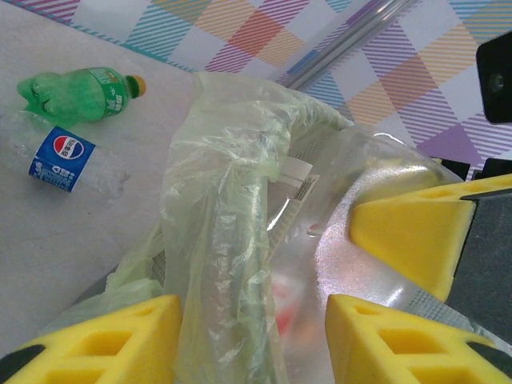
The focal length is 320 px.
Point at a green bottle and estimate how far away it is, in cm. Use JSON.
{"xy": [91, 94], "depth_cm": 36.2}
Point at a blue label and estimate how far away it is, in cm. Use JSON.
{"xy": [59, 162], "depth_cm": 30.3}
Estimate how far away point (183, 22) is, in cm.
54.9
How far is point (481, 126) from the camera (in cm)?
58.9
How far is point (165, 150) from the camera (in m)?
0.48
